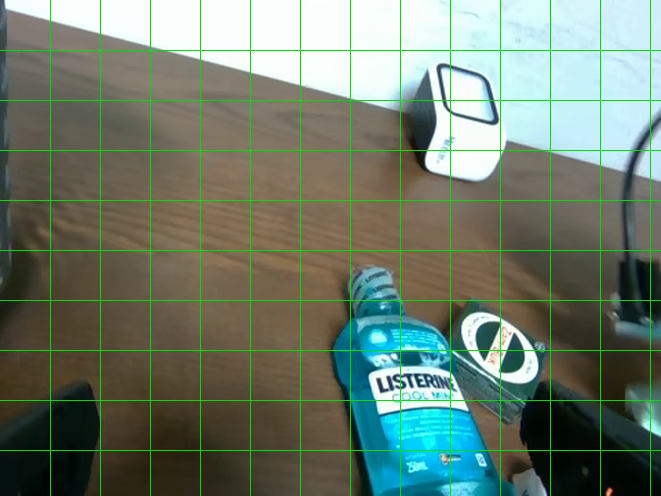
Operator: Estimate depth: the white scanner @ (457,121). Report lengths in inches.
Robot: roughly 18.8 in
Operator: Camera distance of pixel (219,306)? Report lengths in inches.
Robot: roughly 11.2 in
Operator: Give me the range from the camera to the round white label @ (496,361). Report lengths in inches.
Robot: roughly 11.6 in
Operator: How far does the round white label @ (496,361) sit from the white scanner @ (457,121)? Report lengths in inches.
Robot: roughly 10.9 in
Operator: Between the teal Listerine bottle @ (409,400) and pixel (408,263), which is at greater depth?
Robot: pixel (408,263)
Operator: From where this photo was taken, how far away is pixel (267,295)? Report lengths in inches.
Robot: roughly 12.0 in
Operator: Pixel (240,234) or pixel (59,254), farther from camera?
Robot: pixel (240,234)
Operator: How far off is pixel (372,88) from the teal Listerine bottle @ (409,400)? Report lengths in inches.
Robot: roughly 18.1 in
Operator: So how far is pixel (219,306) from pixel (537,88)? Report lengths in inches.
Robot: roughly 21.4 in
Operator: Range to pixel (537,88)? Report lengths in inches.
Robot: roughly 24.2 in
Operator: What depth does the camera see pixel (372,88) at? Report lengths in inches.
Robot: roughly 23.4 in
